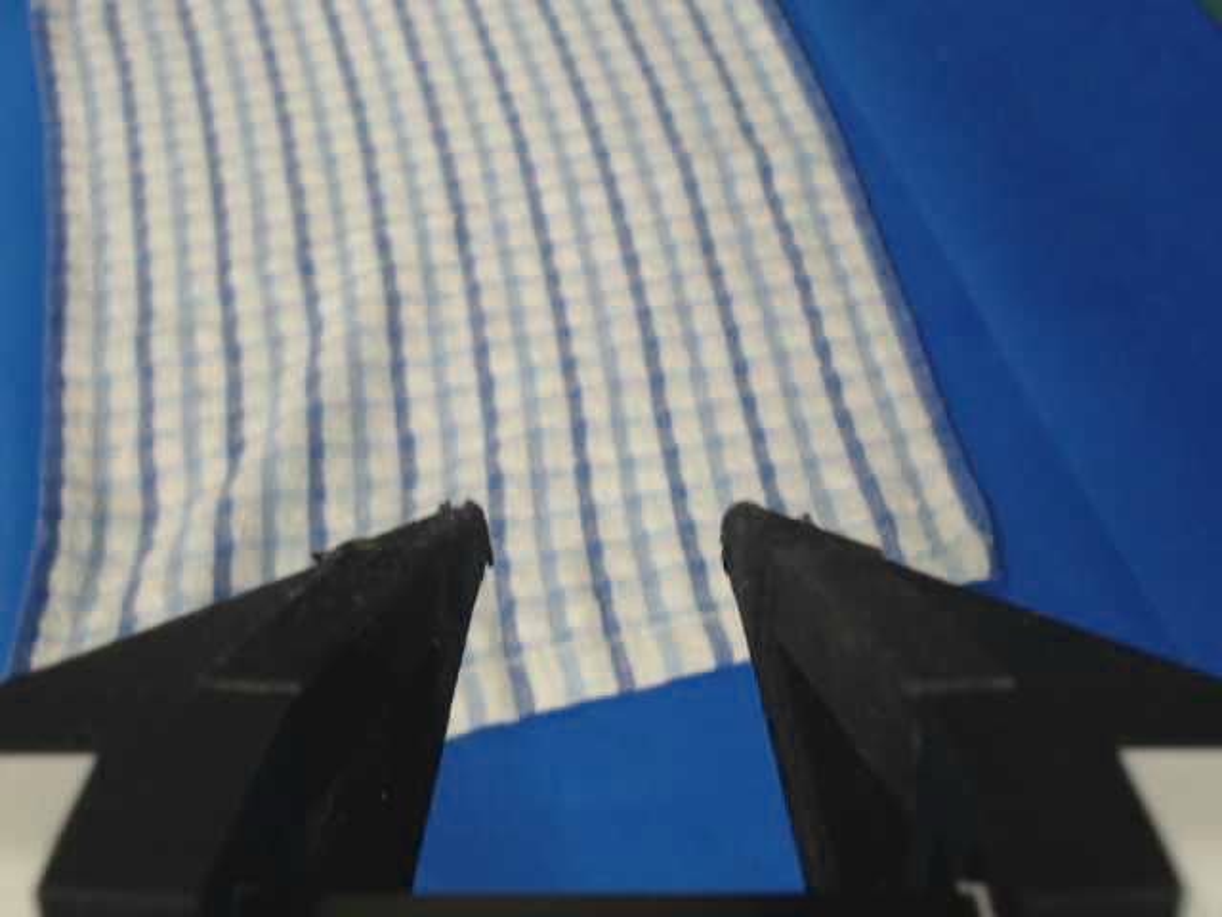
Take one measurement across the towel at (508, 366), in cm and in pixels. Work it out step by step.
Physical span ~ 27.7 cm
Opposite edges: (48, 366), (927, 366)
Span in pixels = 927 - 48 = 879 px
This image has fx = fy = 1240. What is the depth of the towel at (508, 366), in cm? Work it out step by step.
Depth = focal length * physical span / span in pixels = 1240 * 27.7 / 879 = 39.1 cm
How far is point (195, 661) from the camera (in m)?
0.094
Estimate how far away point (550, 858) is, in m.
0.308
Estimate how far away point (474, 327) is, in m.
0.399
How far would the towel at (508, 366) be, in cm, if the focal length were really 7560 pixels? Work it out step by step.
Depth = focal length * physical span / span in pixels = 7560 * 27.7 / 879 = 238.2 cm
